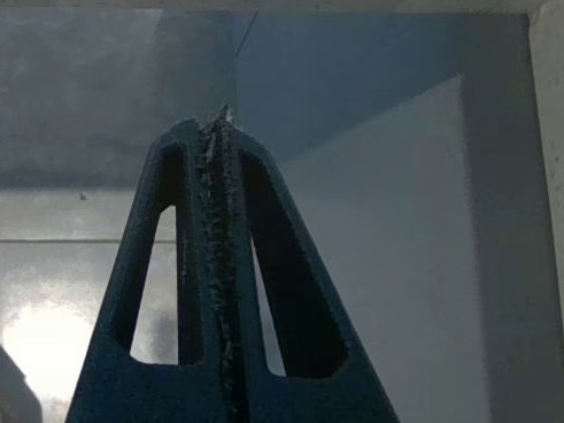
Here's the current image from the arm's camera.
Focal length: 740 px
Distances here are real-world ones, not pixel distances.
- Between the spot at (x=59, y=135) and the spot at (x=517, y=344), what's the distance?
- 81.2 cm.
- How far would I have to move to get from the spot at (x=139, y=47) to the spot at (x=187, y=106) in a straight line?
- 11.5 cm.
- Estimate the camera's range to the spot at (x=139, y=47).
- 108.0 cm.
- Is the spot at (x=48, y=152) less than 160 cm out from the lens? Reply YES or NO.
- YES.
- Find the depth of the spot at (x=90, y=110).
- 104.6 cm.
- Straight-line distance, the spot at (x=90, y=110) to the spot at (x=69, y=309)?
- 28.7 cm.
